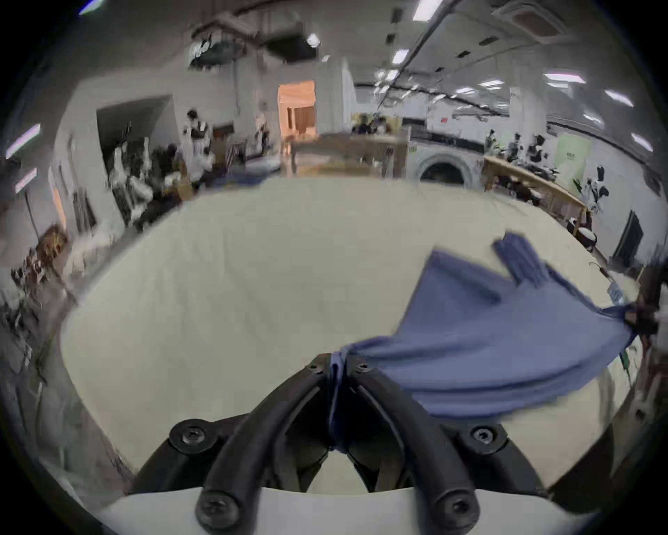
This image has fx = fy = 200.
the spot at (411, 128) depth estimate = 40.3 in
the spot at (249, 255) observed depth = 14.7 in
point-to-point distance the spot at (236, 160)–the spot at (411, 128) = 153.3 in
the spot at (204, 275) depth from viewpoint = 12.9 in
